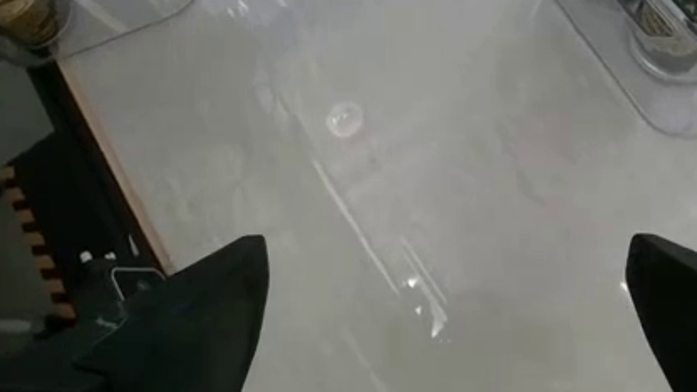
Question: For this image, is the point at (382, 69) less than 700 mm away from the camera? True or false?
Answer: True

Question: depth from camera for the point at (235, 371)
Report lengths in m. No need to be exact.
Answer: ~0.09 m

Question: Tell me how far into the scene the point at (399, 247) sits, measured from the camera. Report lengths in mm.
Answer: ~315 mm

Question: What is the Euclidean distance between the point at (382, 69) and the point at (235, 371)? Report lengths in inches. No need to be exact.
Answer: ~11 in

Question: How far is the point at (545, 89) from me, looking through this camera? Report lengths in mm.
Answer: ~313 mm

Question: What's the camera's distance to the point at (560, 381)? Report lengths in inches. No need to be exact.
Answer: ~11 in

